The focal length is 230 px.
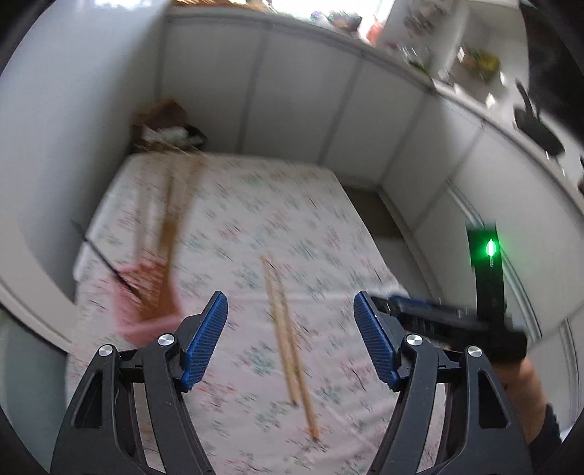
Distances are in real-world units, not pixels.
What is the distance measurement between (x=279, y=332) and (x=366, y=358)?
0.145 m

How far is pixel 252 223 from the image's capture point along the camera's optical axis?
16.88 inches

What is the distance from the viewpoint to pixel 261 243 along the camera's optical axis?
405 millimetres

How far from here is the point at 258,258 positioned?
382mm

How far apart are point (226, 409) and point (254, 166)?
0.521 metres

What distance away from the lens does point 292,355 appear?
286mm

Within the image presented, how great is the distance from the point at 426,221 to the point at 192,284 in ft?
3.168

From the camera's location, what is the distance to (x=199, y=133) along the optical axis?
0.664 meters

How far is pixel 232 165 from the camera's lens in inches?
20.81

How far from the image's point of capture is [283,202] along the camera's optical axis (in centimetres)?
49.2

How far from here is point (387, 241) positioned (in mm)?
1031

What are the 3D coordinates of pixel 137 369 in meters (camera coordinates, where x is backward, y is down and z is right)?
(-0.057, 0.047, -0.056)

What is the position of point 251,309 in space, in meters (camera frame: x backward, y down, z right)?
(-0.317, 0.102, -0.060)

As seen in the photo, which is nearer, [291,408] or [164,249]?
[291,408]

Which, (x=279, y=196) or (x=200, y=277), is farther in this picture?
(x=279, y=196)

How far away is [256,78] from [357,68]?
0.420 meters

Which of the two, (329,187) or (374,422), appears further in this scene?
(329,187)
